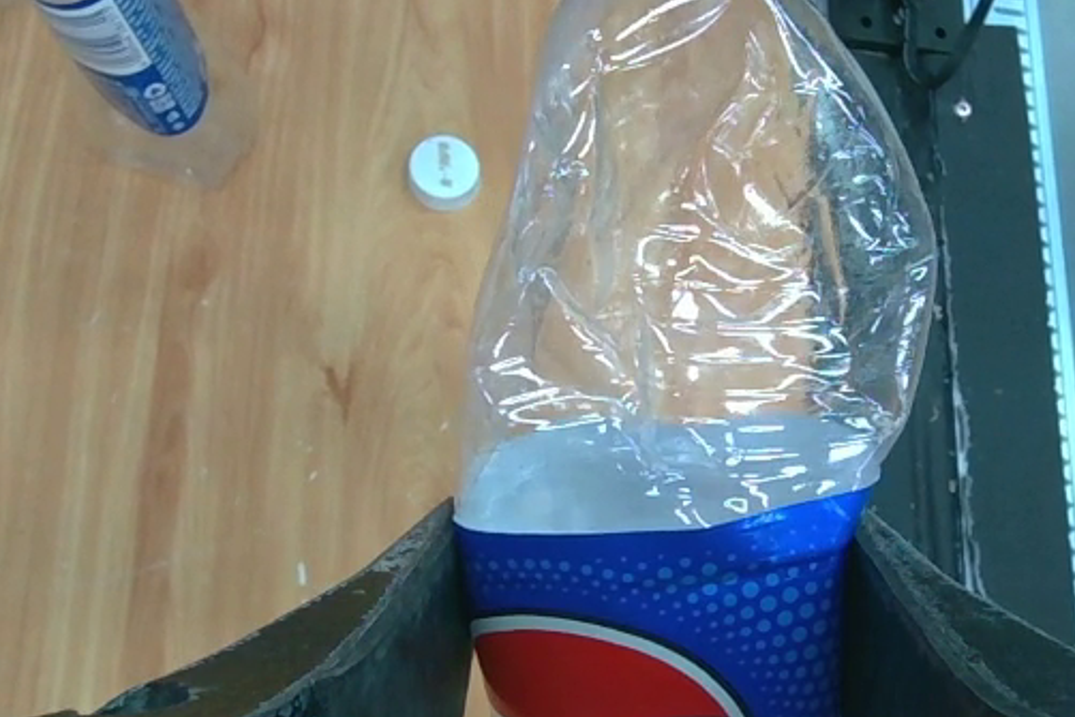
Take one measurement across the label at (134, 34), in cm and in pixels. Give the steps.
True span ~ 3.6 cm
Edges: (82, 68), (180, 6)
Span in pixels = sqrt((180 - 82)**2 + (68 - 6)**2) = 116 px
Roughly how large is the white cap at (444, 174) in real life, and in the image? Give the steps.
True span ~ 3.2 cm
Edges: (444, 135), (444, 210)
Span in pixels = 210 - 135 = 75 px
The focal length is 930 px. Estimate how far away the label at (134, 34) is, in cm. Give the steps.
Distance = focal length * true span / span in pixels = 930 * 3.6 / 116 = 28.9 cm
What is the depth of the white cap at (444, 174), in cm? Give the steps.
Distance = focal length * true span / span in pixels = 930 * 3.2 / 75 = 39.7 cm
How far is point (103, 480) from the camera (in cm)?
34.8
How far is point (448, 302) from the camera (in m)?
0.390
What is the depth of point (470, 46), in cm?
41.6
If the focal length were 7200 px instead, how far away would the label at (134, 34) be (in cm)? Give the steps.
Distance = focal length * true span / span in pixels = 7200 * 3.6 / 116 = 223.4 cm
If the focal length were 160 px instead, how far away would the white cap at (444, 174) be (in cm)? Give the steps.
Distance = focal length * true span / span in pixels = 160 * 3.2 / 75 = 6.8 cm
